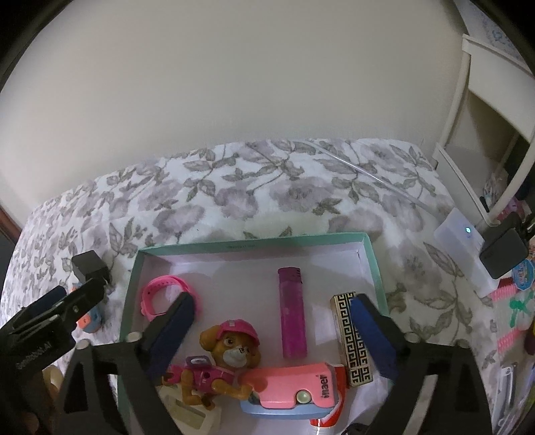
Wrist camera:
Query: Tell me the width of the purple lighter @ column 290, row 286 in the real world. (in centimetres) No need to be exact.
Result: roughly 2cm
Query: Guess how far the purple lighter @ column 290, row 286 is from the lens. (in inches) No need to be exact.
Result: roughly 7in
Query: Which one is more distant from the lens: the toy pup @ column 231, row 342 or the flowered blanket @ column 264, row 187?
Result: the flowered blanket
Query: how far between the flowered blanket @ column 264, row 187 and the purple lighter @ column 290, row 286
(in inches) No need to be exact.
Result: roughly 5in
